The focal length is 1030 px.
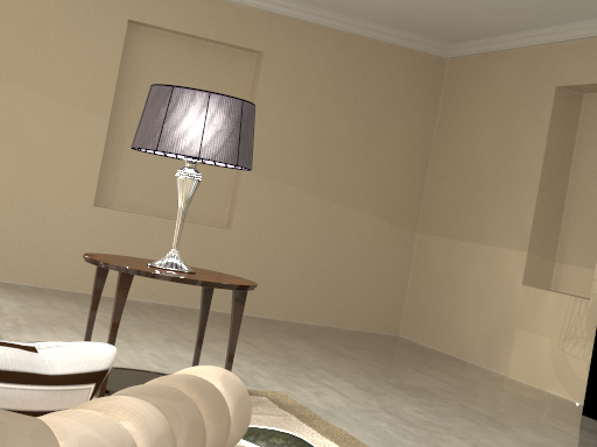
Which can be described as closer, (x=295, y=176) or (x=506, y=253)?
(x=506, y=253)

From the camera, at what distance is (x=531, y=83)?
7072 mm

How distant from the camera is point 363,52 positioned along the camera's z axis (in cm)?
789

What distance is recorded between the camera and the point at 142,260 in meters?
4.18

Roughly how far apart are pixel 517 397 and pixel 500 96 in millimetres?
2428

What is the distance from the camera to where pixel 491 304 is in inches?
280

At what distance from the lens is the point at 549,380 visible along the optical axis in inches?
252

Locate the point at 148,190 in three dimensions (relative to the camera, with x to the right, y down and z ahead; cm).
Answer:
(-109, -24, 749)

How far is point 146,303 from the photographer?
7.30 metres

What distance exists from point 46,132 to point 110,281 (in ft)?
3.72

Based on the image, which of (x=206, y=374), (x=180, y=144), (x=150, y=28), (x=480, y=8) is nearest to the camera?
(x=206, y=374)

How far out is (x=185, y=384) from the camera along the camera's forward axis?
1382 mm

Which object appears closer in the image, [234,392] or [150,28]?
[234,392]

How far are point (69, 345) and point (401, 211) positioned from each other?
697 cm

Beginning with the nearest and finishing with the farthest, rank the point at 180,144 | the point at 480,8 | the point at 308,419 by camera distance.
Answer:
1. the point at 180,144
2. the point at 308,419
3. the point at 480,8

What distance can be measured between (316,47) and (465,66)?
3.85 feet

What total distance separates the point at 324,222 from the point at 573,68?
88.0 inches

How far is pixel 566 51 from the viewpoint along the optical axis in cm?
676

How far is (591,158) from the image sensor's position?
6716 millimetres

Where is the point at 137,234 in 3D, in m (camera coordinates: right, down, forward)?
(-1.14, 0.08, 7.33)

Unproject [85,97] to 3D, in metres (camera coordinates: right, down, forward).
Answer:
(-1.47, -0.88, 7.12)

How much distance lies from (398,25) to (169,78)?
179 cm

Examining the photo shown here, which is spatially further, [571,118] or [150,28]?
[150,28]
